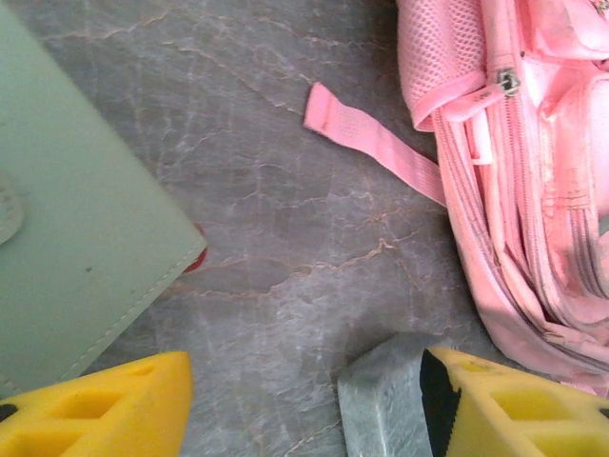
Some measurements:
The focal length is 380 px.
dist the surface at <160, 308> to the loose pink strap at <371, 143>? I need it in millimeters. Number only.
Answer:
143
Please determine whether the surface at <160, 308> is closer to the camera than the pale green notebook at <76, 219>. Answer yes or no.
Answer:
No.
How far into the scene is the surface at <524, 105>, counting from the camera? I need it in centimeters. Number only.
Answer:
20.4
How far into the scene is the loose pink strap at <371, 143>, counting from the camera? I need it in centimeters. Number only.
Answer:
21.4
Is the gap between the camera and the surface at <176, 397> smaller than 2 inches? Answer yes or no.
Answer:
No.
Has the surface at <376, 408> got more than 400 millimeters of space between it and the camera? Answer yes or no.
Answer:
No.
